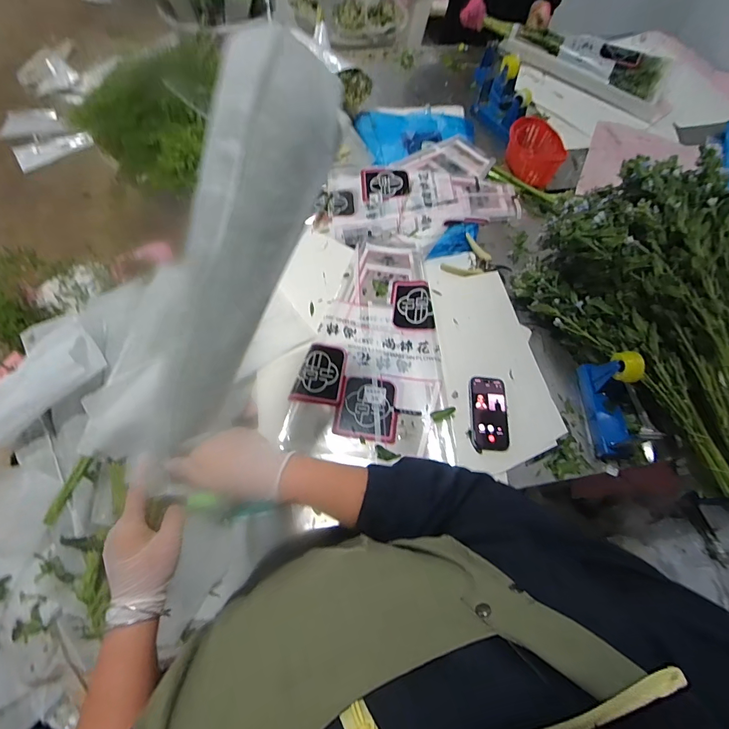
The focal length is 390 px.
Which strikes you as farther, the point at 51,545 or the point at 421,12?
the point at 421,12

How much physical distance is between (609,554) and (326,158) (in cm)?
43.4

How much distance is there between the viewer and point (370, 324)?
0.863m

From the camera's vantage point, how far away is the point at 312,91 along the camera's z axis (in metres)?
0.369

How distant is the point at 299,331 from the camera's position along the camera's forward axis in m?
0.848

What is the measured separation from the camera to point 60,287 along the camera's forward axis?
3.280 feet

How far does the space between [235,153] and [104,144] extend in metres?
1.346

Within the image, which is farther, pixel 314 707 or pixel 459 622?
pixel 459 622

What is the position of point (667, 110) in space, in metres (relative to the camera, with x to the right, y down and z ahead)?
(0.843, -0.706, 1.080)

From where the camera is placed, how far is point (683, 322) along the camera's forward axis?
66.0cm

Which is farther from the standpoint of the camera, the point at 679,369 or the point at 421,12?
the point at 421,12

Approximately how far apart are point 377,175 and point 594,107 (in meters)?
0.688

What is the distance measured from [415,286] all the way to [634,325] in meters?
0.435

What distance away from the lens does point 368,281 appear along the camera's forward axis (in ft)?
2.995

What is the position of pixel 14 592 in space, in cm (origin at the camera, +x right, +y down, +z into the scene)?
(-67.0, 43.6, 74.4)

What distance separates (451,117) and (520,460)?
1011 millimetres

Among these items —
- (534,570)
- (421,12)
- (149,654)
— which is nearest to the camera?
(534,570)

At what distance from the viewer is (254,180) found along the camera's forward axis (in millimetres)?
365

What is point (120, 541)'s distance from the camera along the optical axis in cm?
39.1

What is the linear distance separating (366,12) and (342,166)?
1.242 meters

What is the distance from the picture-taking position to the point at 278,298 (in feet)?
2.862

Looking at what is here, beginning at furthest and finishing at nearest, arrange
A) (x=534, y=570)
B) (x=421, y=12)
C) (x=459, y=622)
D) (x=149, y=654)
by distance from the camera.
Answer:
(x=421, y=12), (x=149, y=654), (x=534, y=570), (x=459, y=622)

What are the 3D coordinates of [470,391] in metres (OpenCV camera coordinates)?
(0.216, 0.054, 0.790)
